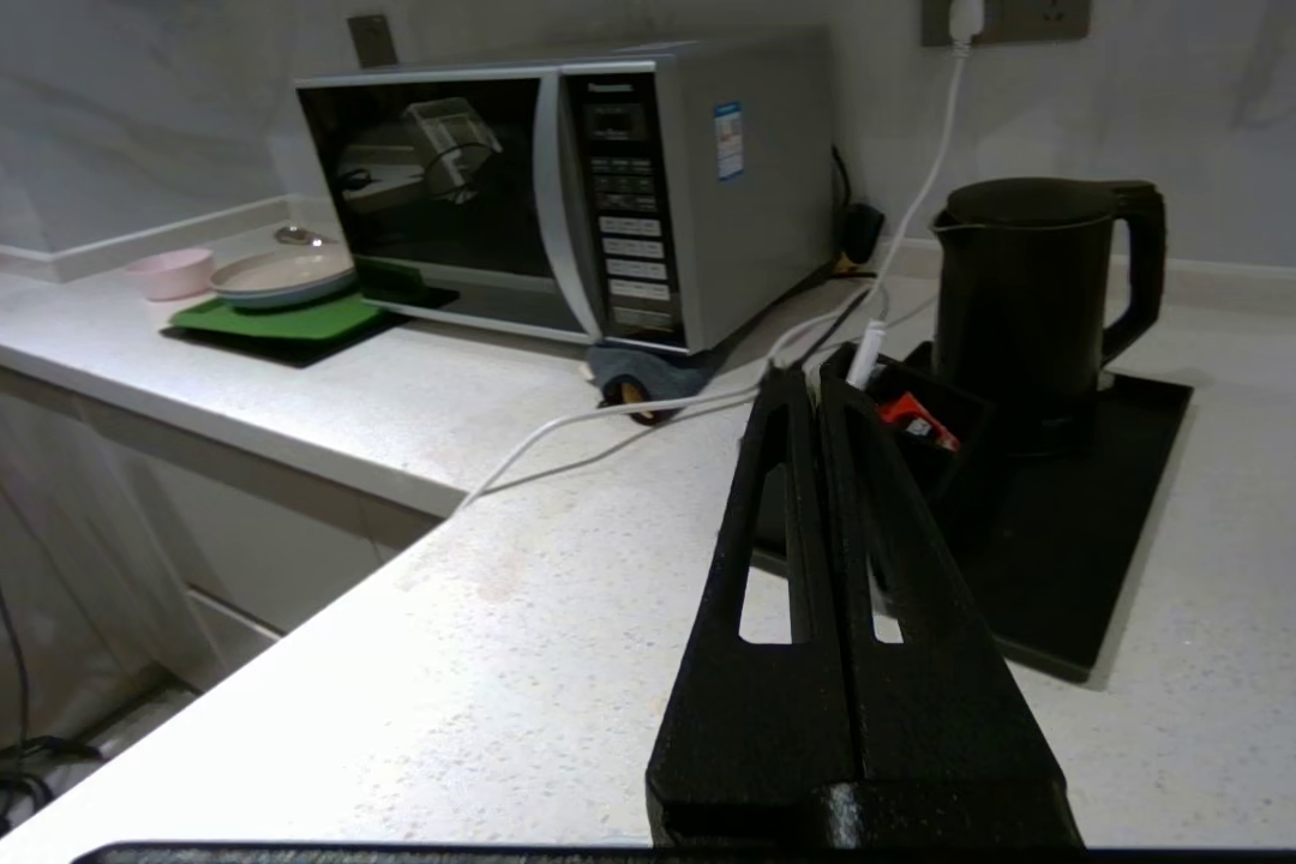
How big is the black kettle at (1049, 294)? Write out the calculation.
Physical size: about 20.0 cm
Edges: (1049, 179), (1049, 453)
Apparent size = 453 - 179 = 274 px
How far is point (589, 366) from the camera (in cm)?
75.0
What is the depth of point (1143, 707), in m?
0.40
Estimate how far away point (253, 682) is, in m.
0.46
